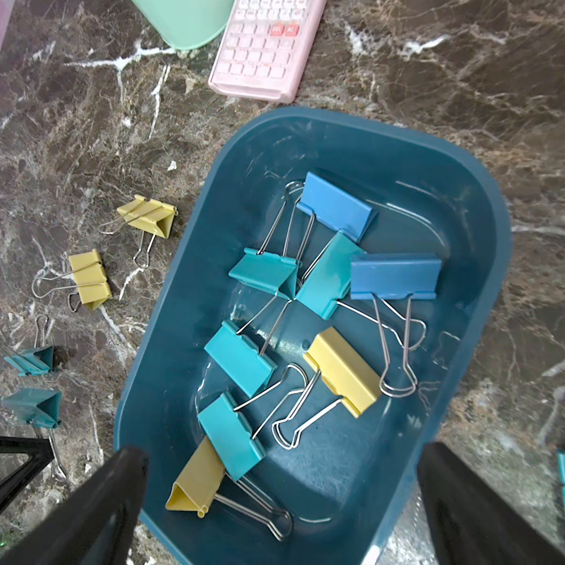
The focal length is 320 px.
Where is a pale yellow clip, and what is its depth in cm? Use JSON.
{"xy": [147, 214], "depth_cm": 28.0}
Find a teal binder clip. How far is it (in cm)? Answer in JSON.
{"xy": [326, 279], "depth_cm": 21.2}
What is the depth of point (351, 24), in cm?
24.5
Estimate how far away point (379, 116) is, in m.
0.23
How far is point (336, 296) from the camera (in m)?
0.21
